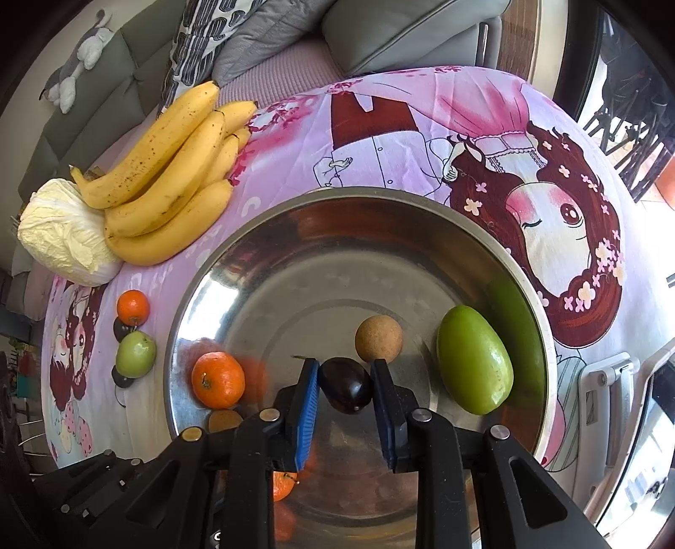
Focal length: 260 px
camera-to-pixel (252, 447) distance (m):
0.06
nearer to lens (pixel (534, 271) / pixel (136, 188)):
pixel (534, 271)
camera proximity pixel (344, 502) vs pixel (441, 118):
pixel (344, 502)
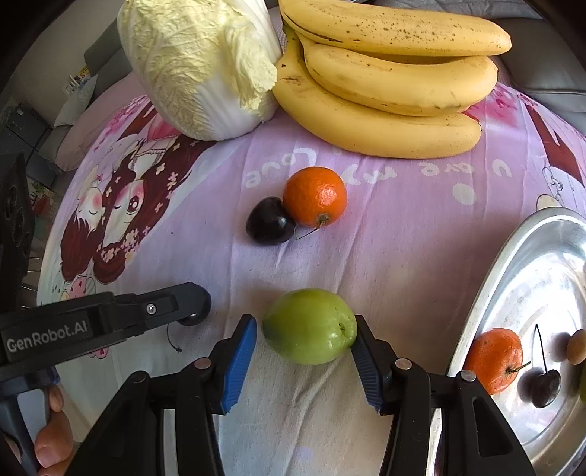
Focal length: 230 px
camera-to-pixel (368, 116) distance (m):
0.13
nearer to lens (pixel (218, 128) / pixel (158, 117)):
pixel (218, 128)
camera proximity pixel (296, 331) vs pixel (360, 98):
pixel (296, 331)
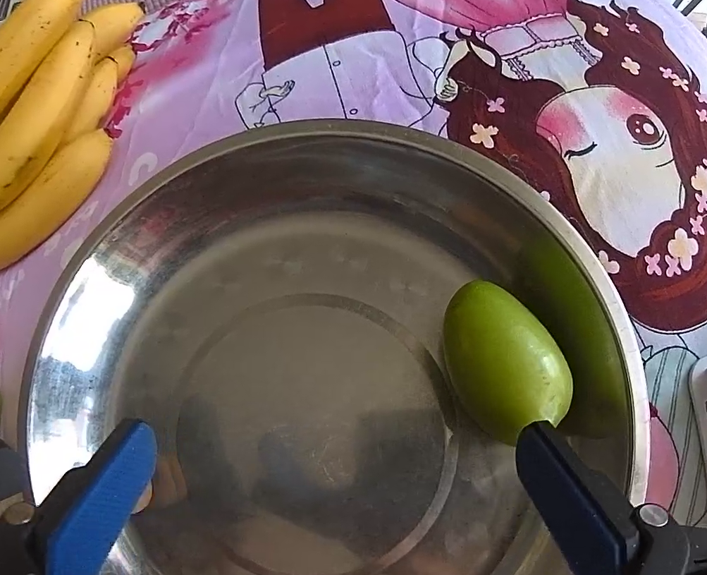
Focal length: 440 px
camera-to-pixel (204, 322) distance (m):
0.18
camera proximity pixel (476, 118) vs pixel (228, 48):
pixel (476, 118)
